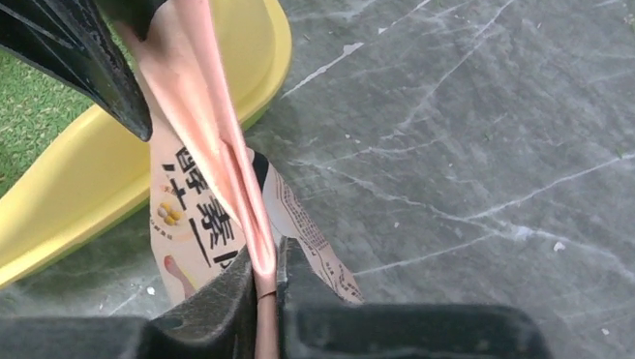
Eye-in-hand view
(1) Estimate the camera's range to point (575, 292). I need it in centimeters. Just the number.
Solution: 36.6
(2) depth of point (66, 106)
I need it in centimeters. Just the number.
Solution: 38.9
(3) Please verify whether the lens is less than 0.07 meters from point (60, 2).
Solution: No.
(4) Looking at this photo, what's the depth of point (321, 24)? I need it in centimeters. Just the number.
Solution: 42.9
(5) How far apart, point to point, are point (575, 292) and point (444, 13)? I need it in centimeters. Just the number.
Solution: 28.7
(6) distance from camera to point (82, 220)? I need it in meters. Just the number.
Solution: 0.286
